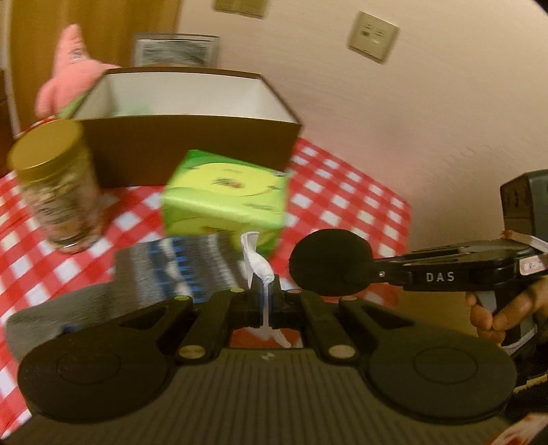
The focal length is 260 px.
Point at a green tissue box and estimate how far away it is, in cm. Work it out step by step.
Pixel: (226, 202)
Edge pixels: (164, 188), (286, 215)
Size in pixels = √((286 − 164)² + (215 − 188)²) = 125 px
True size ≈ 13.3 cm
Distance = focal length × true size / size in pixels = 260 × 13.3 / 125 = 27.7 cm
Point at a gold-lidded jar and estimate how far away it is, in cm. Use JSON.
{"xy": [55, 181], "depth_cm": 18.5}
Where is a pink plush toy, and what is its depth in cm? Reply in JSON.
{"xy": [72, 79], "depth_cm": 33.2}
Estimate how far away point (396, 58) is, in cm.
38.4
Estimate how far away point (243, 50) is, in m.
0.542
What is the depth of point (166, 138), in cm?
30.7
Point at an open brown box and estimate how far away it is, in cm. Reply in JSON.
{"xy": [154, 142], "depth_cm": 30.6}
